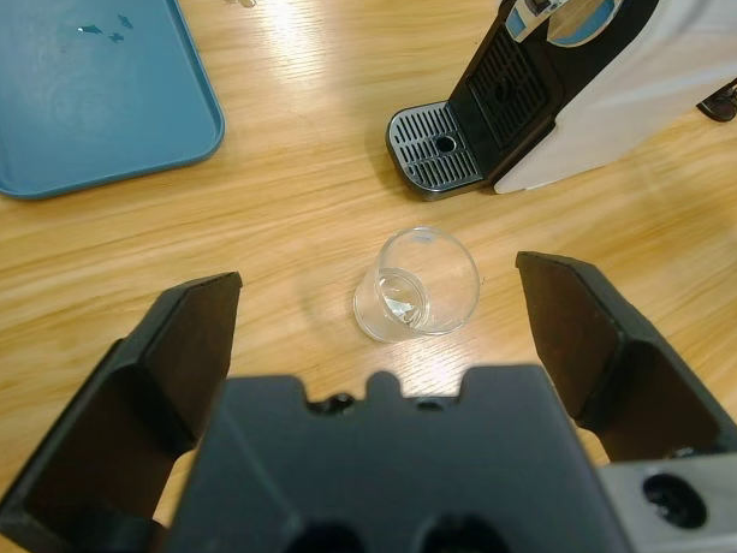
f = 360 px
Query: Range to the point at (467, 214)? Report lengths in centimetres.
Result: 34.6 centimetres
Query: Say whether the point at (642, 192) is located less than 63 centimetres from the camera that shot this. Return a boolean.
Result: true
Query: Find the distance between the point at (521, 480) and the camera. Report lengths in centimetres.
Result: 4.2 centimetres
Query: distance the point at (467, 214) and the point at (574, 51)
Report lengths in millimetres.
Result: 149 millimetres
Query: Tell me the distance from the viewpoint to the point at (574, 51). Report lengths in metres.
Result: 0.223 metres
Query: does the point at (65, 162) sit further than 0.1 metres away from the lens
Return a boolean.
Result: true
